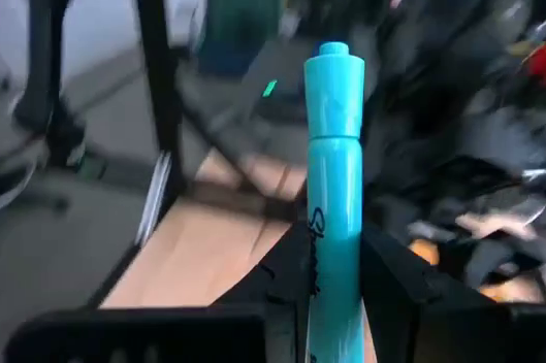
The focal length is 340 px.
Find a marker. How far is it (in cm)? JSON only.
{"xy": [334, 137], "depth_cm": 9.3}
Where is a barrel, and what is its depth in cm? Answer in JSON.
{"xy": [331, 228], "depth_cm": 9.3}
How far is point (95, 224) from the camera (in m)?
0.63
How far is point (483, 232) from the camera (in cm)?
23.2
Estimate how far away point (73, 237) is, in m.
0.63
